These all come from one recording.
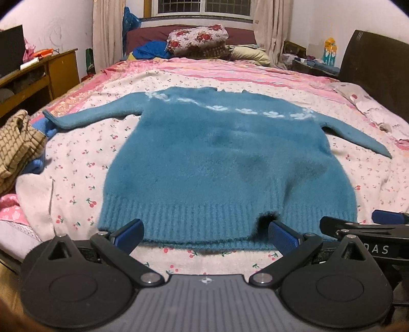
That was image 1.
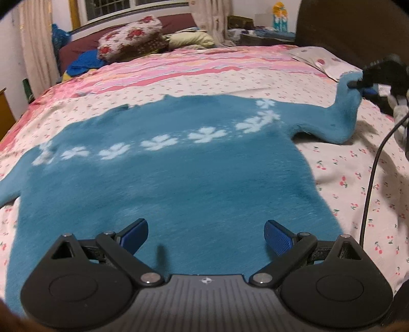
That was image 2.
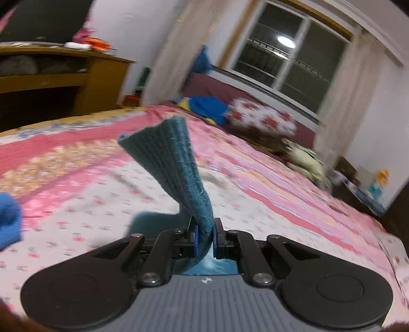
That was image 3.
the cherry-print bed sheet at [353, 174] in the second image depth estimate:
225 mm
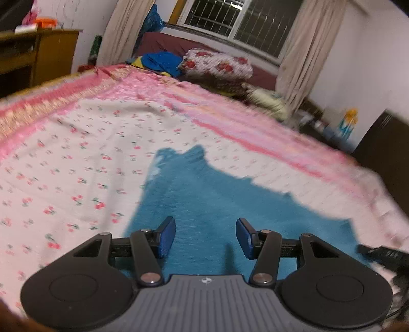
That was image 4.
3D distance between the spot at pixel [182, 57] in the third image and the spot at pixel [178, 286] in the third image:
2143 mm
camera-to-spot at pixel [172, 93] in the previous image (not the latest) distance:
1904 mm
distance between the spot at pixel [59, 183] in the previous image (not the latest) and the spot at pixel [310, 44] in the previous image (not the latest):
2663 mm
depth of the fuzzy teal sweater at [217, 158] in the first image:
297 mm
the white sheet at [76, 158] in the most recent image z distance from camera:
246 mm
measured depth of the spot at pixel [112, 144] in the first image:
326 mm
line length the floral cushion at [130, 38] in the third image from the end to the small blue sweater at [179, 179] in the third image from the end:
1575 mm
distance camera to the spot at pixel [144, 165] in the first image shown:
280 mm
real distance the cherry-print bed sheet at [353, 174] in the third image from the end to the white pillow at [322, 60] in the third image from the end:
796 mm
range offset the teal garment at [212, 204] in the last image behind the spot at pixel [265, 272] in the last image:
165 mm
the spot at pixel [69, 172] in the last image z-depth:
220 mm
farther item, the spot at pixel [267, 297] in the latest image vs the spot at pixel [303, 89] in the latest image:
the spot at pixel [303, 89] in the latest image
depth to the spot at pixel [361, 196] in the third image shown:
1203 mm
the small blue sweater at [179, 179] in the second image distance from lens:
214 mm
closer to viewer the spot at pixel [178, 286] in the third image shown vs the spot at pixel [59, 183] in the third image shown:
the spot at pixel [178, 286] in the third image shown
